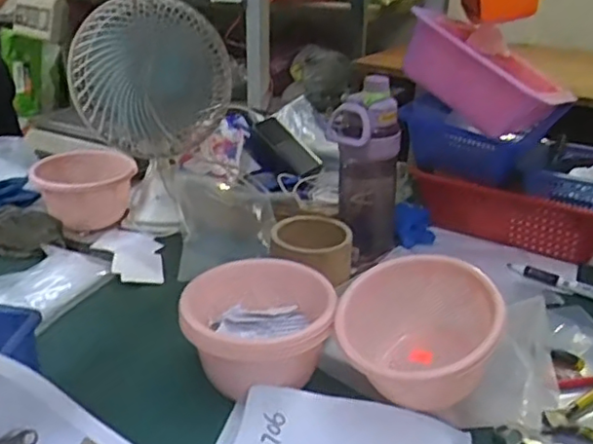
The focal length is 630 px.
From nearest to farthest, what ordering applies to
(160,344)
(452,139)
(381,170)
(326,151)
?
(160,344), (381,170), (452,139), (326,151)

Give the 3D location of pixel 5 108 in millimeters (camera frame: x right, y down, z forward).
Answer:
(-626, -245, 1374)

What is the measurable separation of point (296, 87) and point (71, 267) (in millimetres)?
1987

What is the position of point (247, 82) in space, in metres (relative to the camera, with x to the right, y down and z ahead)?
(-0.094, -0.267, 1.207)

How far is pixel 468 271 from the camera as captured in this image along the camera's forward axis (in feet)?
1.98

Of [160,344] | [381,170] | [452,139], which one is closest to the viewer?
[160,344]

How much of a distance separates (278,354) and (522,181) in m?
0.47

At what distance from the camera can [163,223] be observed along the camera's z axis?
0.98m

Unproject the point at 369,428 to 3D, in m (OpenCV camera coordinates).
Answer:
(0.066, 0.189, 0.574)

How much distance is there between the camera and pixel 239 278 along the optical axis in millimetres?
689

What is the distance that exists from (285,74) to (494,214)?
73.82 inches

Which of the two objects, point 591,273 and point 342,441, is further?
point 591,273

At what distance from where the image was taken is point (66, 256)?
0.86 meters

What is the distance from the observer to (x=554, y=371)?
0.67 m

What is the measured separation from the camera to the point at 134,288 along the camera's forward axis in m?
0.81

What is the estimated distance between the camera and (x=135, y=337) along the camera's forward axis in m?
0.72

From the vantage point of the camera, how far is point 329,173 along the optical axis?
1.05 metres

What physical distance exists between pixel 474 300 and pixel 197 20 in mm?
540

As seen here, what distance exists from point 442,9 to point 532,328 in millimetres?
521

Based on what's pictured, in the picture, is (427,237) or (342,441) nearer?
(342,441)

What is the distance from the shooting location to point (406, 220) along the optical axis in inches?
37.16

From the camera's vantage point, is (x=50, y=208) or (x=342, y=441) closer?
(x=342, y=441)

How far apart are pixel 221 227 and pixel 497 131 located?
16.63 inches
